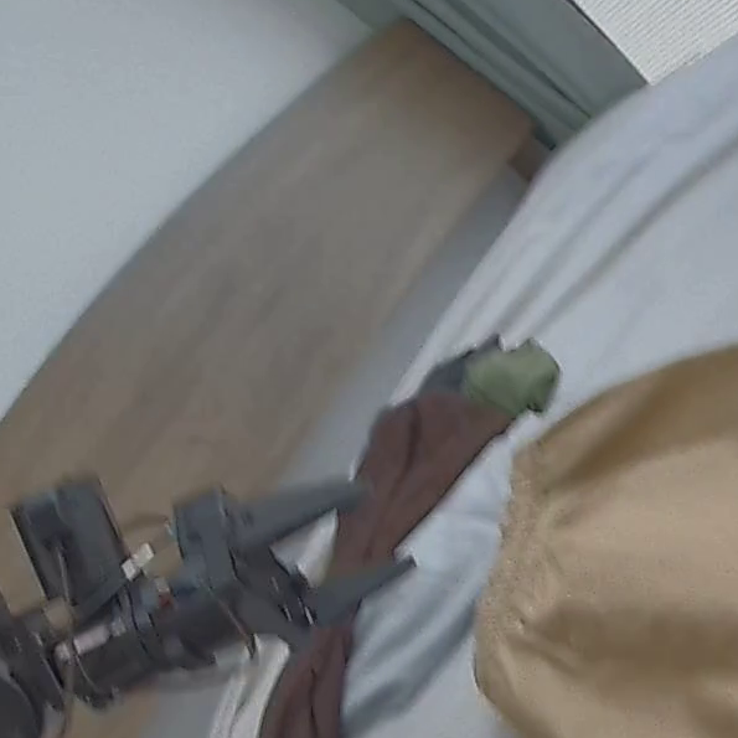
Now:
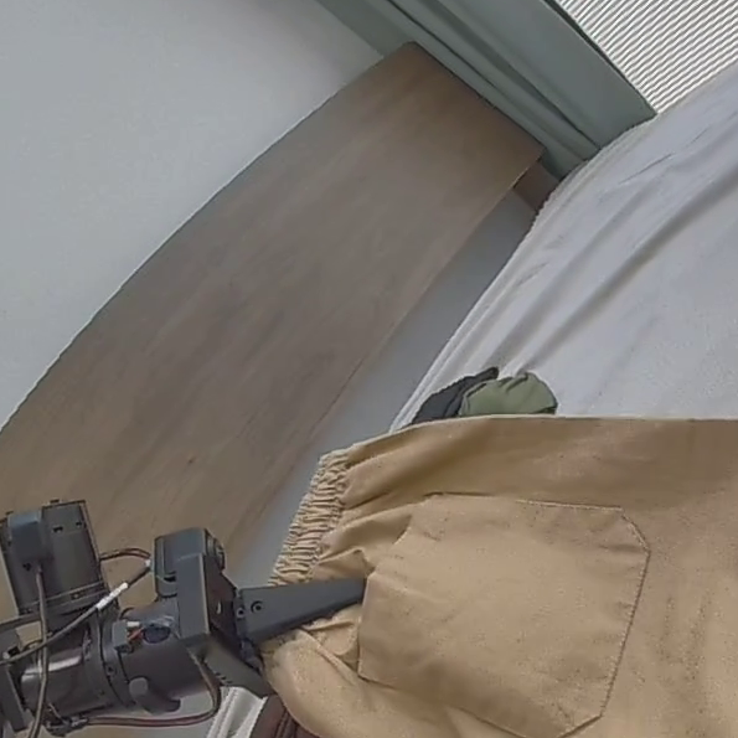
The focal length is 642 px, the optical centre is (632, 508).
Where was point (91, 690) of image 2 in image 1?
[126, 658]
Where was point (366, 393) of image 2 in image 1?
[365, 368]
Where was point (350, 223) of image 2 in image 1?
[346, 199]
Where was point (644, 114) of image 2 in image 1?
[636, 85]
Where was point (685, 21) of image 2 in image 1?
out of view
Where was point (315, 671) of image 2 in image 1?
moved
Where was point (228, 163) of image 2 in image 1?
[223, 141]
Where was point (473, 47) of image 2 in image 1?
[464, 20]
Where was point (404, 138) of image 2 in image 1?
[398, 112]
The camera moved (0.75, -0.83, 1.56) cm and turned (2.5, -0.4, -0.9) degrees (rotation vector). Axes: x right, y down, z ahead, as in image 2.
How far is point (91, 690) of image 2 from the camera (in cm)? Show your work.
In image 1: (126, 658)
Lens distortion: too large to triangulate
Estimated depth ≈ 28.9 cm
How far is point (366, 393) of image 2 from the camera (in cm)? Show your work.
In image 1: (365, 368)
Lens distortion: too large to triangulate
Estimated depth ≈ 102.9 cm
